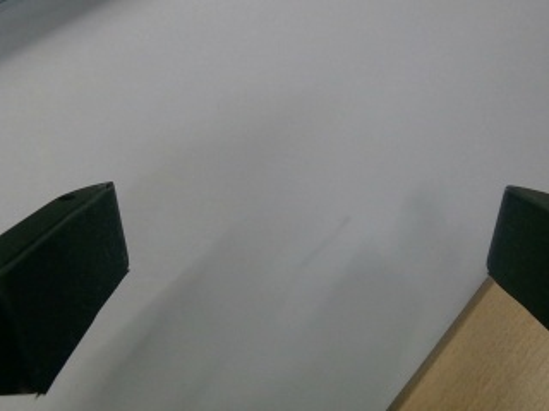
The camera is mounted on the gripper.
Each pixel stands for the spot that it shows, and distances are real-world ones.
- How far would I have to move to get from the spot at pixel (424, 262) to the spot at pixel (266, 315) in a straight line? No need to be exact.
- 53 millimeters
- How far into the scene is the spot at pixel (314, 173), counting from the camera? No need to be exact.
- It's about 137 millimeters away.
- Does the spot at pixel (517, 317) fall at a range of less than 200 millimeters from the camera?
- yep
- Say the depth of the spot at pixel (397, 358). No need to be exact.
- It's roughly 106 millimeters from the lens.
